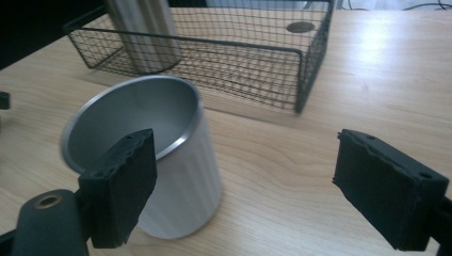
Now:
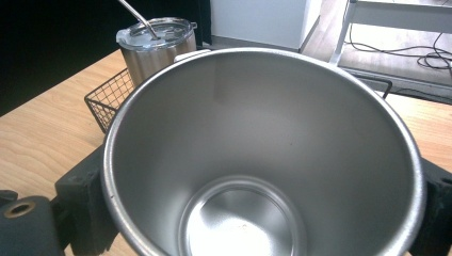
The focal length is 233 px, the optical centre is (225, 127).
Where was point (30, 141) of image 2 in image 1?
[24, 83]
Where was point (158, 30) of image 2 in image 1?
out of view
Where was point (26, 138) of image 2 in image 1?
[21, 82]
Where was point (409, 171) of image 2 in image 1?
on the gripper
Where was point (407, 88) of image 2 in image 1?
hidden
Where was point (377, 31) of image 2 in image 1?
out of view
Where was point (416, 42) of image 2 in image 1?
[420, 0]
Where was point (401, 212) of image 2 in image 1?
on the gripper
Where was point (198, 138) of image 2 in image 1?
out of view
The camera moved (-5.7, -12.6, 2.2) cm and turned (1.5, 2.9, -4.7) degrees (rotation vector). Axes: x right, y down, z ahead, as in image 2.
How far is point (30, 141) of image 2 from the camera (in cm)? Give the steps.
In image 1: (24, 83)
Lens distortion: small
With the camera's turn undone = (24, 83) rotated by (-1.5, -2.9, 4.7) degrees = (8, 70)
Disparity in y = 70 - 141 = -71 px
Pixels from centre = 70 - 127 = -57 px
Depth = (focal length * move down - pixels from centre * move ahead) / disparity = (233 * (-12.6) - (-57) * 2.2) / (-71) = (-2935.8 - (-125.4)) / (-71) = -2810.4 / (-71) = 39.6 cm
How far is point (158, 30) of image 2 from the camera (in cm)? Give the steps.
In image 1: out of view, so can't triangulate
Depth: about 27.4 cm
